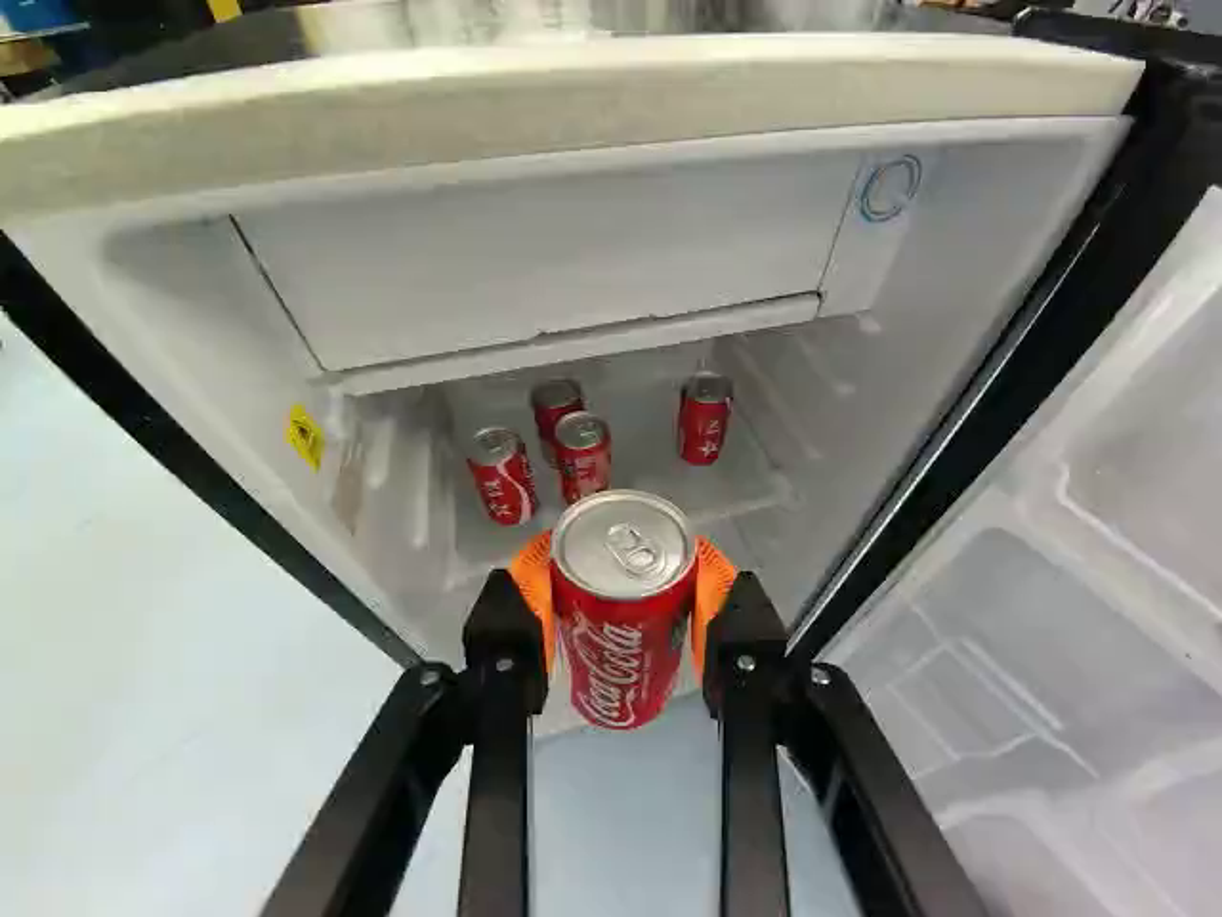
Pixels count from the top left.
> Jaw opening for the red soda can at (499,463)? (in inches) A rough figure will do.
approximately 2in
> Quick question, how long is the red soda can at (499,463)? (in inches) A rough figure will do.
approximately 4in
> What's the distance to the red soda can at (499,463) from the camera position? (in inches) A rough figure will do.
approximately 17in
